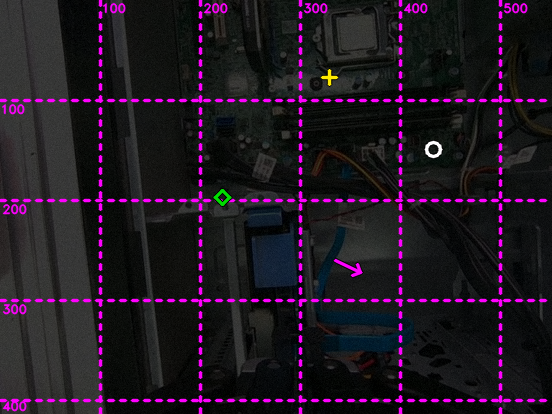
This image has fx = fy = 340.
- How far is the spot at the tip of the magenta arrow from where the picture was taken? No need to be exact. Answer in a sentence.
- The scene depth at the spot at the tip of the magenta arrow is 33 cm.
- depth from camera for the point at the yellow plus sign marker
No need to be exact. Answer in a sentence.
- Relative to the camera, the point at the yellow plus sign marker sits at a depth of 30 cm.
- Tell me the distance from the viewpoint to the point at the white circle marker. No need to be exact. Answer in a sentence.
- Looking through the camera, the point at the white circle marker is about 30 cm away.
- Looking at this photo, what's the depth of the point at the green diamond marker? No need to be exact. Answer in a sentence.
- Seen from the camera, the point at the green diamond marker lies at a depth of 32 cm.
